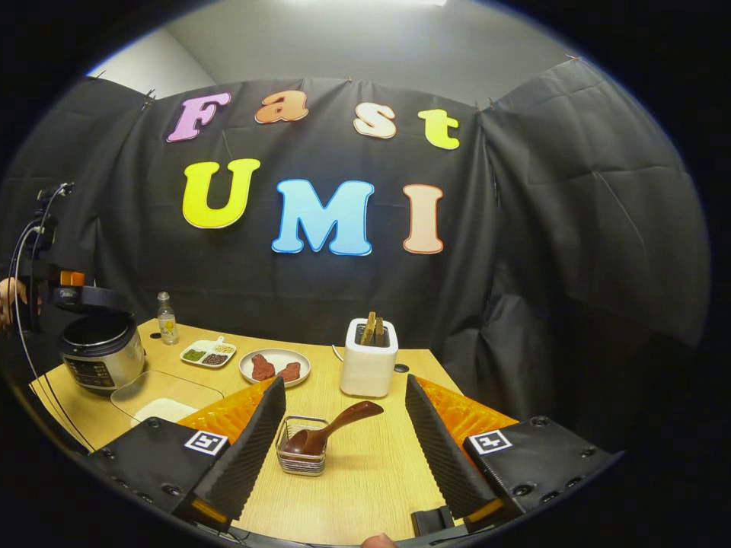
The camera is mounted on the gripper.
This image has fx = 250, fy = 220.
I need to know if the surface at 417,187 is closer than 200 centimeters to the camera.
Answer: yes
What's the depth to the surface at 436,215 (centimetres)? Just the number.
Answer: 90.3
The surface at 464,165 vs the surface at 239,173, which is nearer the lens?
Answer: surface at 239,173
How far does the surface at 290,215 lie from the point of view of this shot (centimetres)? Just the number.
Answer: 82.6
What distance separates the surface at 244,285 from the camera (centimetres)? Just the number.
Answer: 82.5
